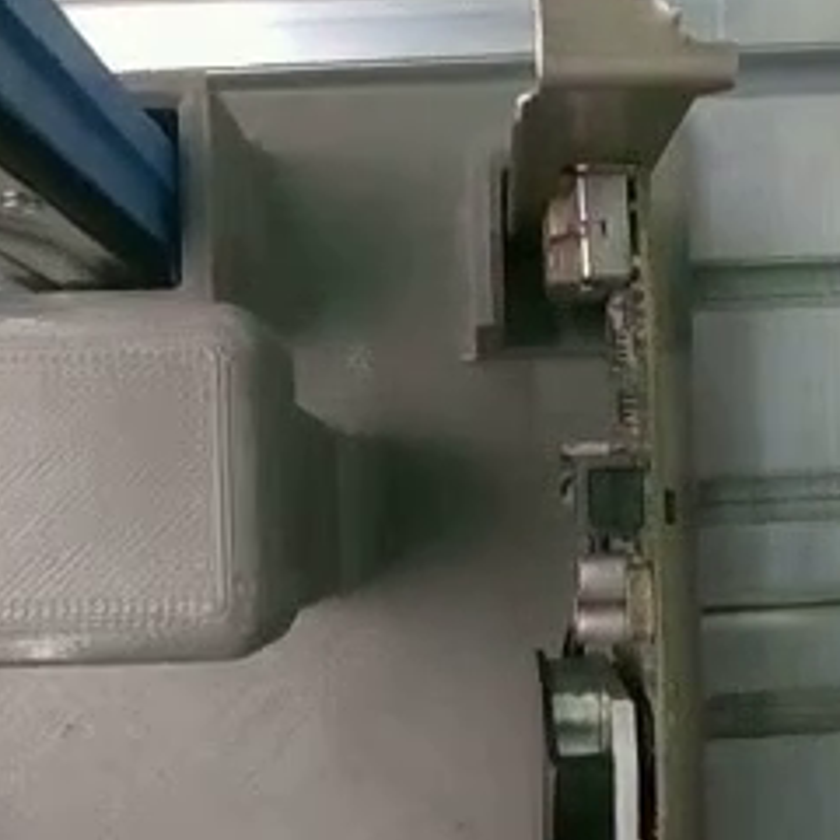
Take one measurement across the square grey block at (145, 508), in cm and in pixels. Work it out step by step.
True span ~ 3.0 cm
Opposite edges: (145, 295), (145, 663)
Apparent span = 663 - 295 = 368 px
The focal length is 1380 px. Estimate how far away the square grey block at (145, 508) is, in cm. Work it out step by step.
Depth = focal length * true span / apparent span = 1380 * 3.0 / 368 = 11.2 cm
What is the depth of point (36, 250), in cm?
19.2
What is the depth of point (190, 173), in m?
0.21
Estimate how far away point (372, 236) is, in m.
0.25
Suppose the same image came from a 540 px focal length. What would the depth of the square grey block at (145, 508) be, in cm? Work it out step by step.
Depth = focal length * true span / apparent span = 540 * 3.0 / 368 = 4.4 cm
